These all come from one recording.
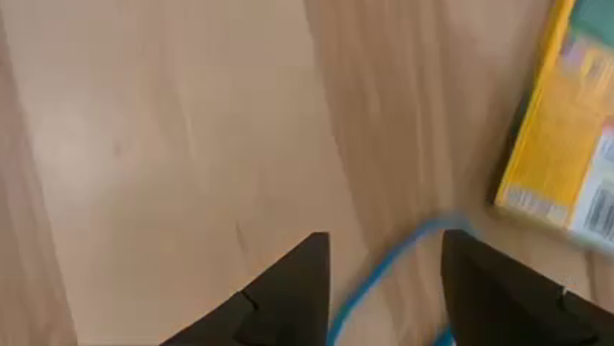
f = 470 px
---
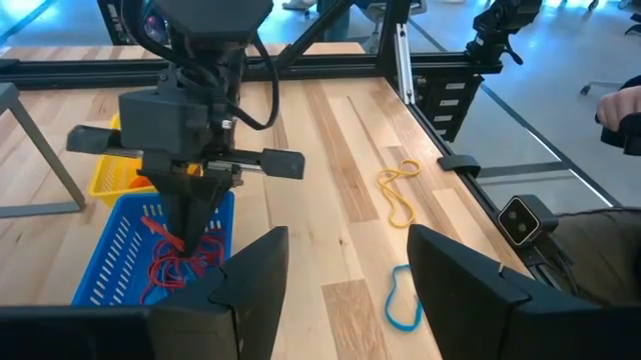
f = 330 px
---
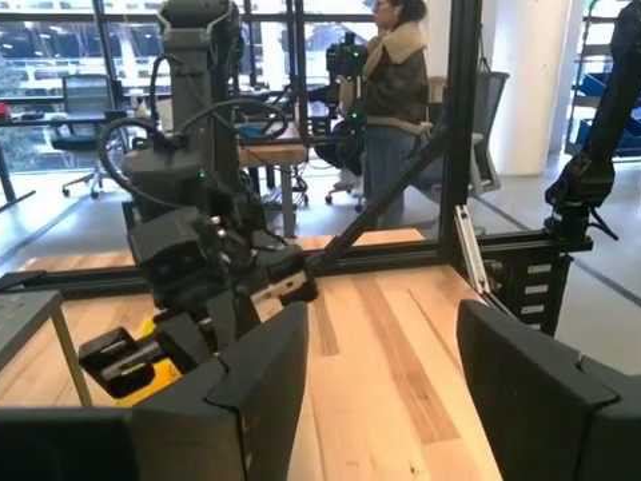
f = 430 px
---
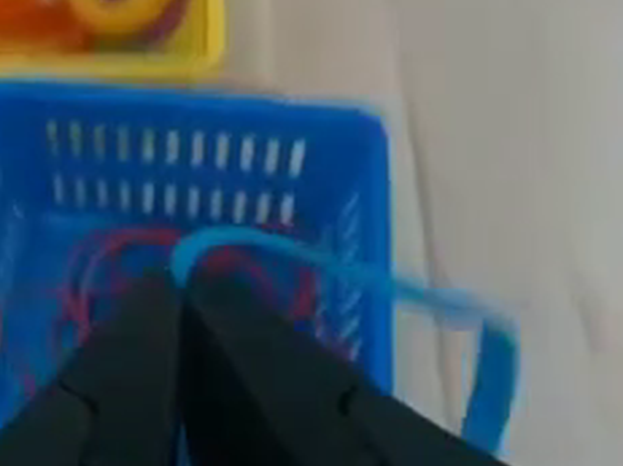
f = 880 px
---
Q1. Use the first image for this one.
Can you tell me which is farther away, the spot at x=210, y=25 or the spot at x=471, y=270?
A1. The spot at x=210, y=25, it's more distant.

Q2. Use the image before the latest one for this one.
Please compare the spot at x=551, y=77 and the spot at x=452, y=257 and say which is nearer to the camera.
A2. The spot at x=452, y=257, I think.

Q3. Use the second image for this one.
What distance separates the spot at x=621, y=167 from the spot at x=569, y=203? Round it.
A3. Around 0.60 meters, point to point.

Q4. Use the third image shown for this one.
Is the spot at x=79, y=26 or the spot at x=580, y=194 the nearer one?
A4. The spot at x=580, y=194 is the nearer one.

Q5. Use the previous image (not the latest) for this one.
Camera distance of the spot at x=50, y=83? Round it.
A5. I'd say 4.05 meters.

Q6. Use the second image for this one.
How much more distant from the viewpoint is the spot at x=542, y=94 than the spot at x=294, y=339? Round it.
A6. Close to 2.27 meters.

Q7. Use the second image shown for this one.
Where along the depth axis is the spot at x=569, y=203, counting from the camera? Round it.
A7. Somewhere near 1.67 meters.

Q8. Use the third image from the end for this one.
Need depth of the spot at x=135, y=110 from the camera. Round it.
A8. 0.19 meters.

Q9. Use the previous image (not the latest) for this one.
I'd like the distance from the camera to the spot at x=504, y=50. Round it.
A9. Around 3.78 meters.

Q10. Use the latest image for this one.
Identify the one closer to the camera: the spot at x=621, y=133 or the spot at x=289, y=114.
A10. The spot at x=289, y=114, I think.

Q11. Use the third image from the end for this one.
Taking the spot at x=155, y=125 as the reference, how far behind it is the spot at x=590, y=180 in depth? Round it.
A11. Just about 1.62 meters.

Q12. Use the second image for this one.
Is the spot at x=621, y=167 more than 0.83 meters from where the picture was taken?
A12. Yes

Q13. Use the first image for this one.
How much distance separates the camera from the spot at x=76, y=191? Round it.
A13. 0.14 meters from the camera.

